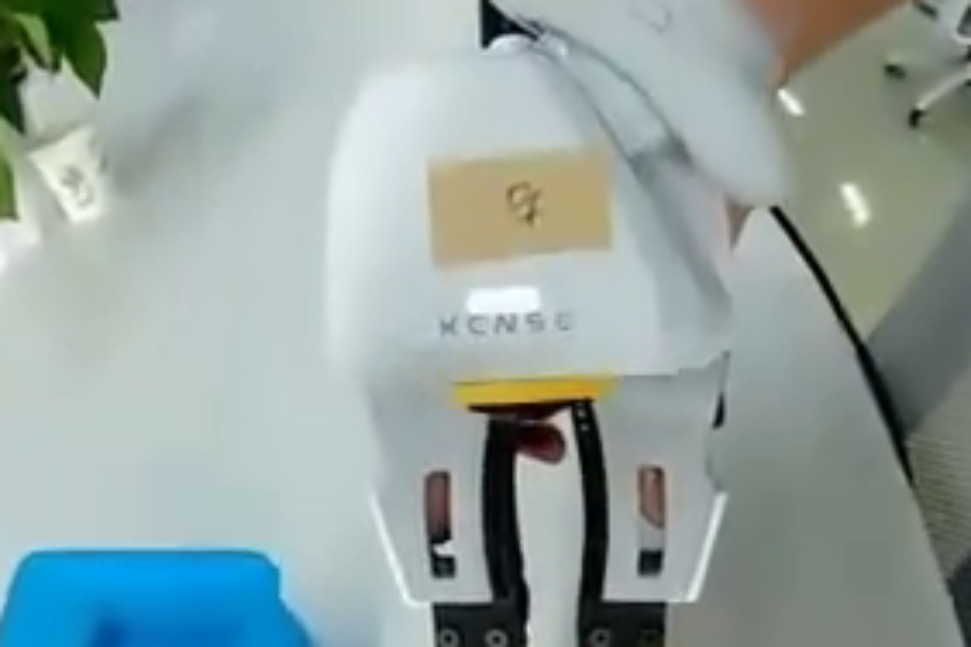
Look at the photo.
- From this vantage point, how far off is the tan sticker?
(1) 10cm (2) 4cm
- (1)
